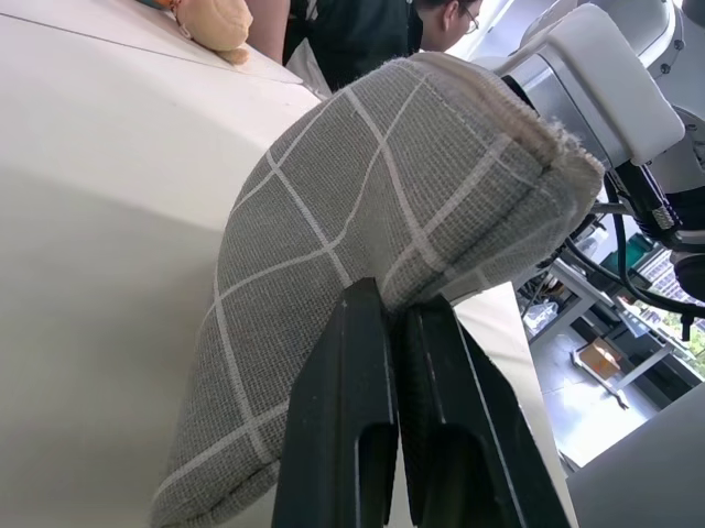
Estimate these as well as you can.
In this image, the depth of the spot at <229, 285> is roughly 5.1 in.
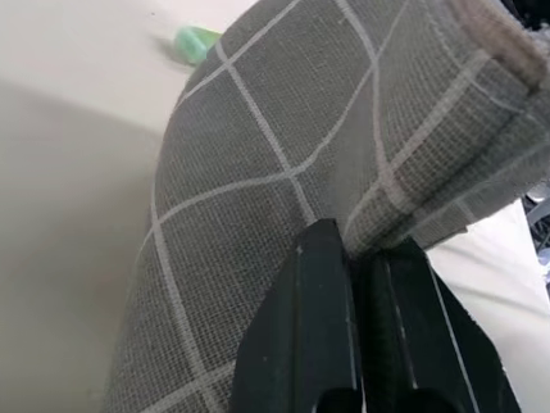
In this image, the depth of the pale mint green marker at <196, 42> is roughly 11.0 in.
